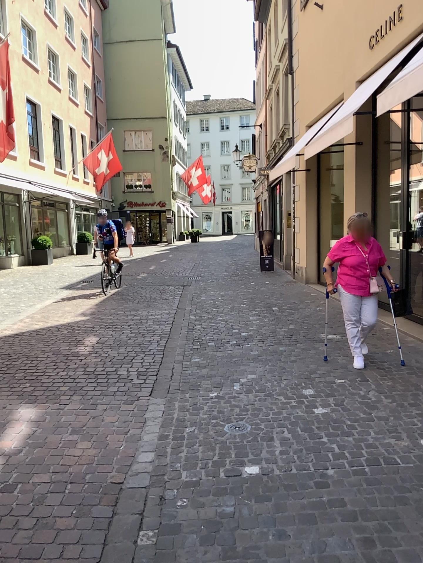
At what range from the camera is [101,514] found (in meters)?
2.47

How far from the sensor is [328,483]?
8.73ft

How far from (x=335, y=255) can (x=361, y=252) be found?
9.9 inches

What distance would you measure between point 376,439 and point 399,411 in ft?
1.73

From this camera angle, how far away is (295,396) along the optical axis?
13.0ft

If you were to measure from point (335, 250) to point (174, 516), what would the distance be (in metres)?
3.05

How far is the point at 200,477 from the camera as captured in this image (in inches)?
111

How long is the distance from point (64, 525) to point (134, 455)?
2.51ft

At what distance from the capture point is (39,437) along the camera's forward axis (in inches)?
130

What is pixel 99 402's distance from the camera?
3949mm

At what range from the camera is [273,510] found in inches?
96.8

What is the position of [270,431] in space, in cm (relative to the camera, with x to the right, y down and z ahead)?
(42, 108, 335)

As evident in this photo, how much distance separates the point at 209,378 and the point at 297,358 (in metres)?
1.03

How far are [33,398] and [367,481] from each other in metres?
2.77

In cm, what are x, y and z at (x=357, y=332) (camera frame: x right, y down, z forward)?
(143, 52, 466)

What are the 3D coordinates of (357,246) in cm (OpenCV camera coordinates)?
(142, -33, 460)

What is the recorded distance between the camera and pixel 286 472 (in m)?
2.80

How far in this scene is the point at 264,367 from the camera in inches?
187
